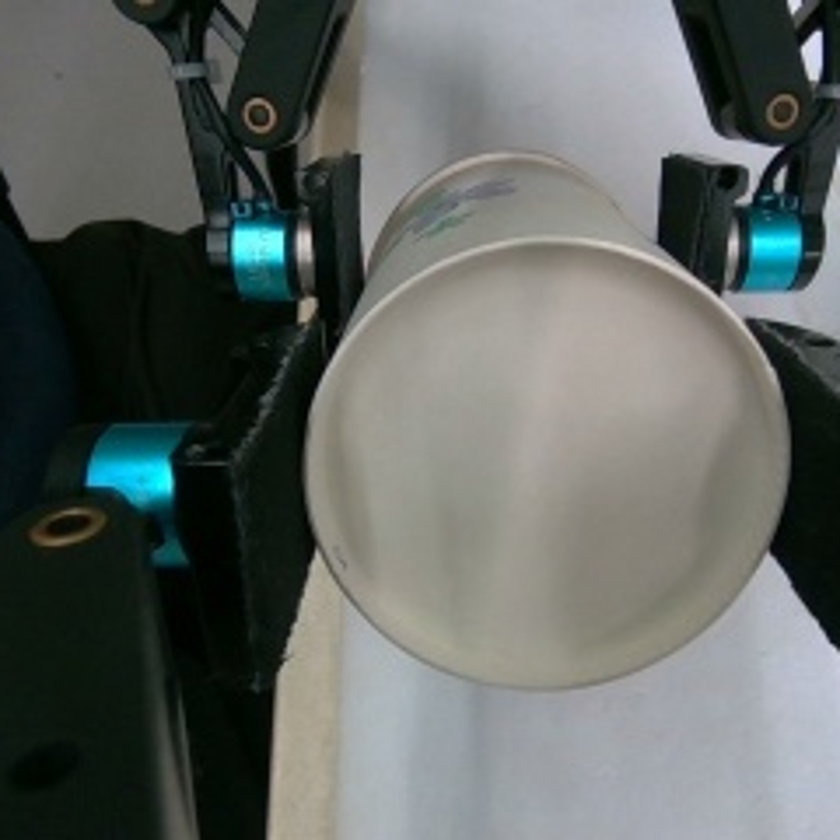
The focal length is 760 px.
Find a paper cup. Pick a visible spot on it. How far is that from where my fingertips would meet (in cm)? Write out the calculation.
Where the fingertips would meet: at (532, 463), depth ≈ 11.2 cm
Paper cup: at (547, 428), depth ≈ 8.3 cm
Forward = object depth - fingertip depth = 8.3 - 11.2 = -2.9 cm
Right of the fingertips ≈ -0.1 cm
Down from the fingertips ≈ -0.5 cm
Distance = sqrt(forward^2 + right^2 + down^2) = sqrt((-2.9)^2 + (-0.1)^2 + (-0.5)^2) = 2.9 cm
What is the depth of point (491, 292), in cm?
7.8
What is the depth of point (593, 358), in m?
0.080
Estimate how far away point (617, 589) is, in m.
0.089
